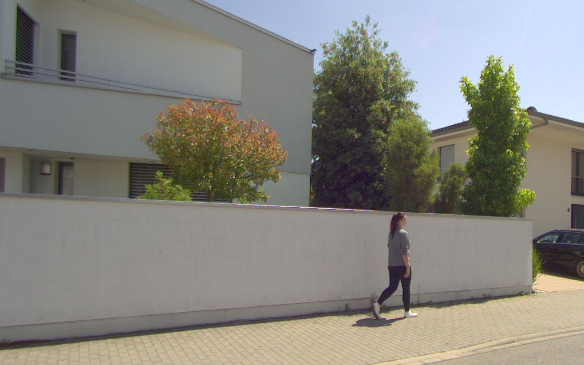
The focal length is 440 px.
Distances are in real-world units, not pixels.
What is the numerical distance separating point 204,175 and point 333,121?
5.67 m

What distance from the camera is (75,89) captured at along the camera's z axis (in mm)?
10026

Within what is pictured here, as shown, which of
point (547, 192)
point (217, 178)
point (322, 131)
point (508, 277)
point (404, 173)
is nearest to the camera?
point (217, 178)

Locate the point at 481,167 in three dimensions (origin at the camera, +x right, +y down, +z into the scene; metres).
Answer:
(4.53, -0.36, 10.05)

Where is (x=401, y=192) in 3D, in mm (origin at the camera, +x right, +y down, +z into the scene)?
(2319, 198, 9049)

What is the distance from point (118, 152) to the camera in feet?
33.6

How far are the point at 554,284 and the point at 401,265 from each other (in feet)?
21.8

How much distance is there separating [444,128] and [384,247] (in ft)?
48.1

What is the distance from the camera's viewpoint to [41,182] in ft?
35.8

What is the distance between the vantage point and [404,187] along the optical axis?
9.01 m

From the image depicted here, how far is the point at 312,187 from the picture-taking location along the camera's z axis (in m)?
13.3

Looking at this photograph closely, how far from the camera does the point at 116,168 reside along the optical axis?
436 inches

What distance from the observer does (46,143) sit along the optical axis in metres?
9.70

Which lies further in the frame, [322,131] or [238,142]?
[322,131]

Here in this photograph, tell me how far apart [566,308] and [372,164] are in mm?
5881

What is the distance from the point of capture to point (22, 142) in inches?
375

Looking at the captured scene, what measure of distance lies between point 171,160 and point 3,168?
4388mm

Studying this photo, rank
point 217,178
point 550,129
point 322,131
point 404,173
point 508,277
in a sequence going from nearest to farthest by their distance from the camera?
point 217,178 → point 404,173 → point 508,277 → point 322,131 → point 550,129

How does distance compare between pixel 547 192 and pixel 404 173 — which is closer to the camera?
pixel 404 173

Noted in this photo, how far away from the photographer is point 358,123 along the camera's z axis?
12.6m

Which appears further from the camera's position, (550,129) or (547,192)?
(547,192)

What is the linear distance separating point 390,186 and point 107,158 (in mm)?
6759

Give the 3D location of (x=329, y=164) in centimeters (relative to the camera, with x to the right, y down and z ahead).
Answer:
(108, -47, 1229)
